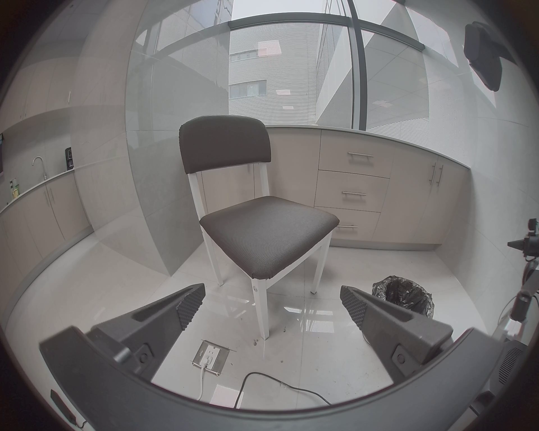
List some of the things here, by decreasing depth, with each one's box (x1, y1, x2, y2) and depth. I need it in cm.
1. beige drawer cabinet: [202, 164, 254, 213], 93.7 cm
2. beige drawer cabinet: [316, 207, 380, 241], 87.4 cm
3. beige drawer cabinet: [315, 170, 389, 212], 80.5 cm
4. beige drawer cabinet: [254, 128, 321, 207], 80.4 cm
5. beige drawer cabinet: [319, 130, 396, 178], 70.3 cm
6. brown cushioned chair: [179, 116, 339, 339], 37.9 cm

